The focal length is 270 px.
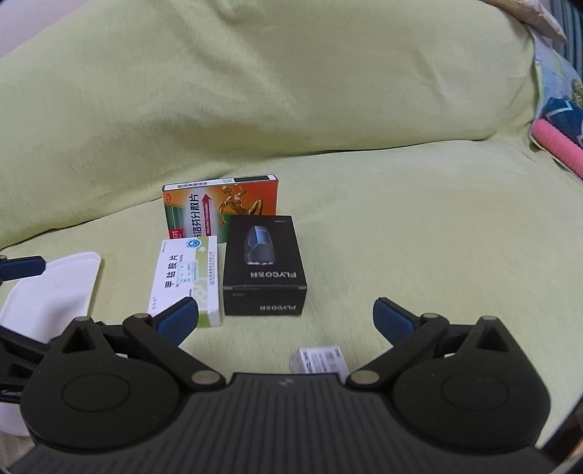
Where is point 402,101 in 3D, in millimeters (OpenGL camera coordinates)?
(245, 273, -479)

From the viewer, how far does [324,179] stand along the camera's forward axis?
1.497ft

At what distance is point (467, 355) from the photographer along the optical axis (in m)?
0.06

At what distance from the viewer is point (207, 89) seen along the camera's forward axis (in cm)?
40.5

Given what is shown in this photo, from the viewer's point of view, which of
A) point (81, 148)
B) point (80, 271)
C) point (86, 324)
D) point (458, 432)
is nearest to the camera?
point (458, 432)

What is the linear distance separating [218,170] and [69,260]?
0.32 meters

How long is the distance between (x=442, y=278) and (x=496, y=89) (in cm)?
65.4

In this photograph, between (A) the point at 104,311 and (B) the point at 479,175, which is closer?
(A) the point at 104,311

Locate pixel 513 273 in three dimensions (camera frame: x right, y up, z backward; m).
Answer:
(0.283, -0.050, -0.244)

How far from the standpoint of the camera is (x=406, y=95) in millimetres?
473

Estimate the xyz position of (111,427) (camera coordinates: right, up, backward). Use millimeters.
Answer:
(-33, -38, -34)

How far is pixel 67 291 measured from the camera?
27.5 centimetres

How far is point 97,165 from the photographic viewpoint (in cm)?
39.6

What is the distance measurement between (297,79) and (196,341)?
0.44m

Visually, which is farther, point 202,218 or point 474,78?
point 474,78

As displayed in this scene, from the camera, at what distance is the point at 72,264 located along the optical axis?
31.9 cm

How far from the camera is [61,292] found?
0.900ft

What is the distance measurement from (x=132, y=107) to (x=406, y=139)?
55.3 centimetres

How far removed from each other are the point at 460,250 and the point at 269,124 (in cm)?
37.8

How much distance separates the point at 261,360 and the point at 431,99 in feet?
1.95

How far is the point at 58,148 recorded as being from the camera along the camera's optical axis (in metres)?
0.35

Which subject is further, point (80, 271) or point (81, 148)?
point (81, 148)

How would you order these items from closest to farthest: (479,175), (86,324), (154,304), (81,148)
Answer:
(86,324), (154,304), (81,148), (479,175)
